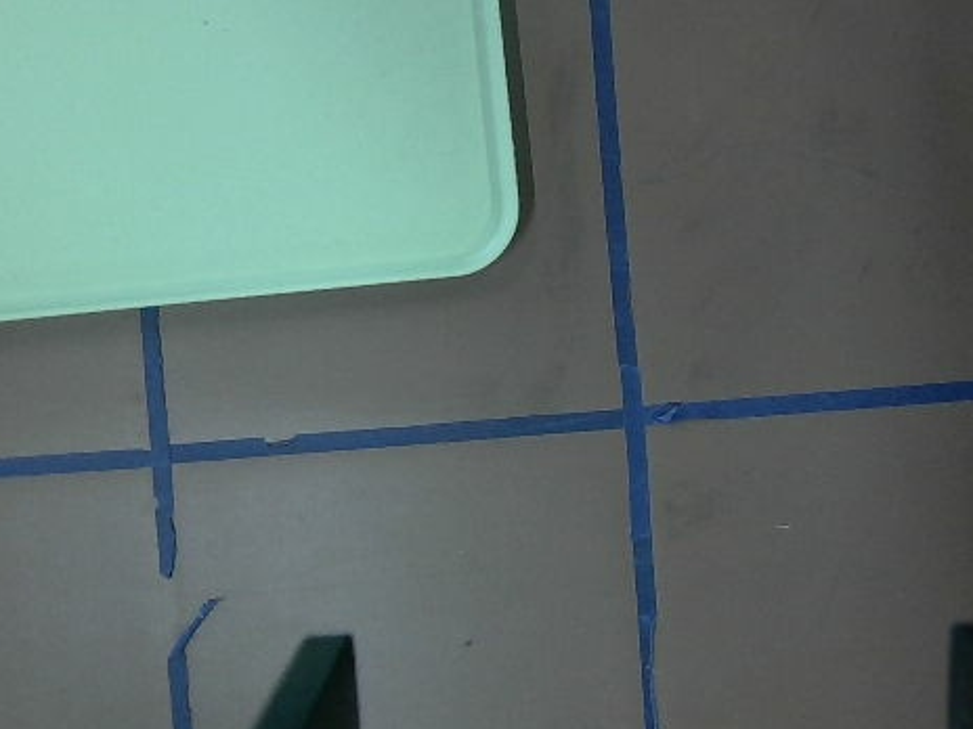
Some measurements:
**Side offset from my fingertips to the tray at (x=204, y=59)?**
20.2 centimetres left

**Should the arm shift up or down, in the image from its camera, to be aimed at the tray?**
up

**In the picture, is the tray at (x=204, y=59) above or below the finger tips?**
above

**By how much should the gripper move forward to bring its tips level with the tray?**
34.6 centimetres

